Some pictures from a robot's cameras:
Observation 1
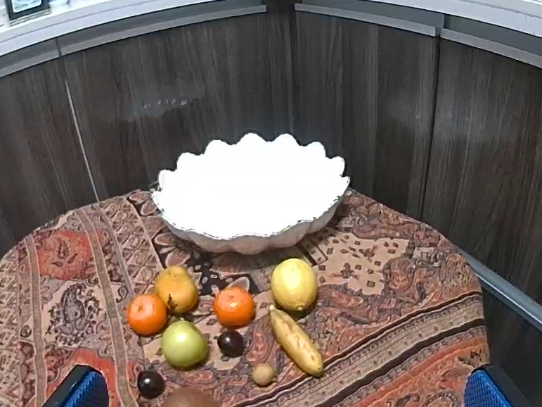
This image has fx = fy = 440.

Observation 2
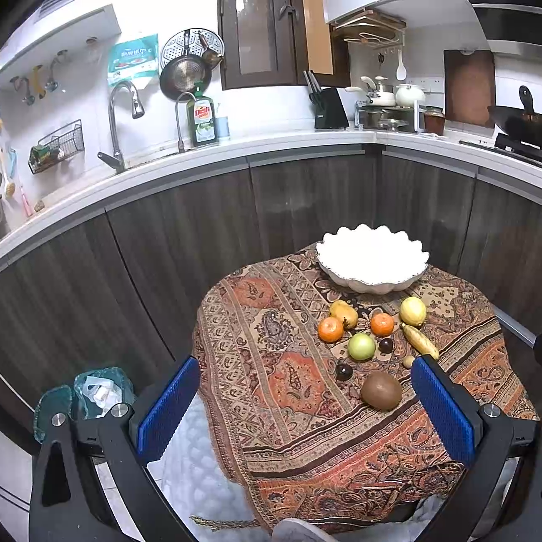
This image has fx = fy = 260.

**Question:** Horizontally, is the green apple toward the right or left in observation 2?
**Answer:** right

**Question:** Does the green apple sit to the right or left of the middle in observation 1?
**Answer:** left

